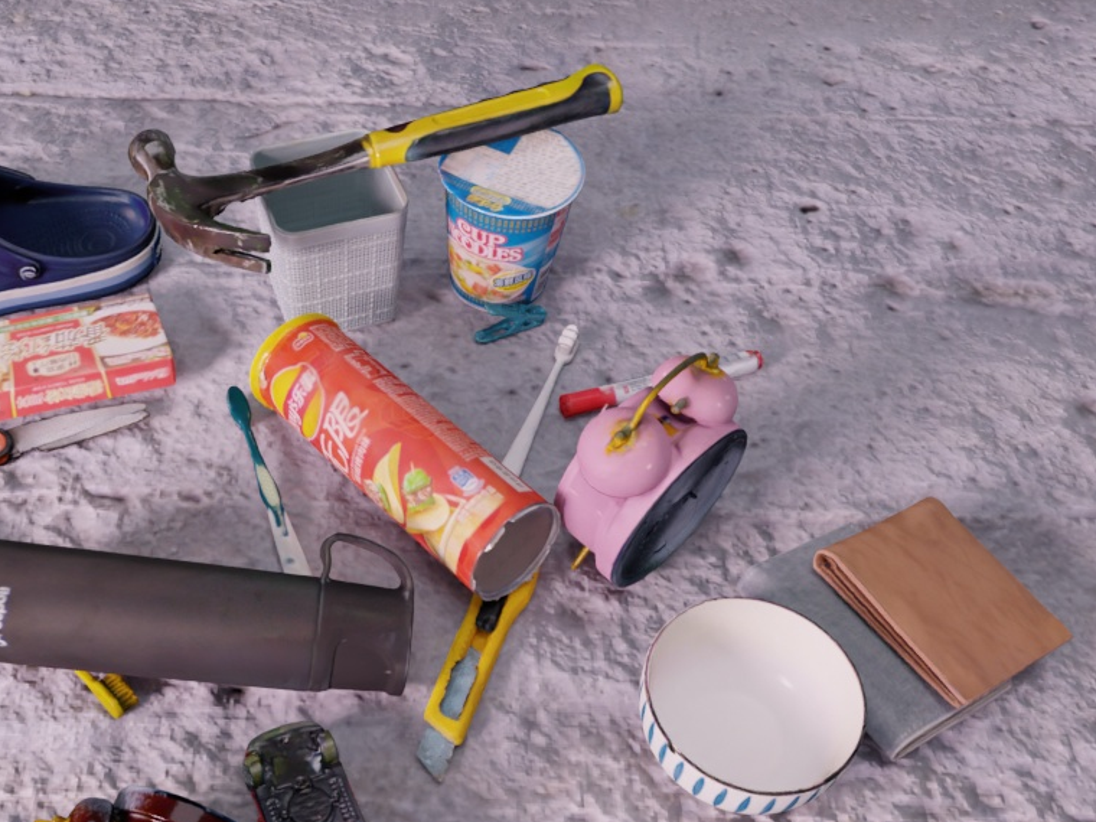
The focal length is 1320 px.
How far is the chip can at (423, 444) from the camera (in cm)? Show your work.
Edge pixels: (264, 338), (537, 569)
Real span parallel to the image plane ≈ 21.8 cm
Apparent span = sqrt((537 - 264)^2 + (569 - 338)^2) = 358 px
Depth = focal length * real span / apparent span = 1320 * 21.8 / 358 = 80.4 cm
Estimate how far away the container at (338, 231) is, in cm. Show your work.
Edge pixels: (345, 131), (345, 330)
Real span parallel to the image plane ≈ 13.5 cm
Apparent span = 330 - 131 = 199 px
Depth = focal length * real span / apparent span = 1320 * 13.5 / 199 = 89.5 cm
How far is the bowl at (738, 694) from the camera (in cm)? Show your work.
Edge pixels: (640, 711), (864, 711)
Real span parallel to the image plane ≈ 12.1 cm
Apparent span = 864 - 640 = 224 px
Depth = focal length * real span / apparent span = 1320 * 12.1 / 224 = 71.3 cm
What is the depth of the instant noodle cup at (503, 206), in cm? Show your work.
Edge pixels: (519, 136), (518, 304)
Real span parallel to the image plane ≈ 11.6 cm
Apparent span = sqrt((519 - 518)^2 + (304 - 136)^2) = 168 px
Depth = focal length * real span / apparent span = 1320 * 11.6 / 168 = 91.1 cm
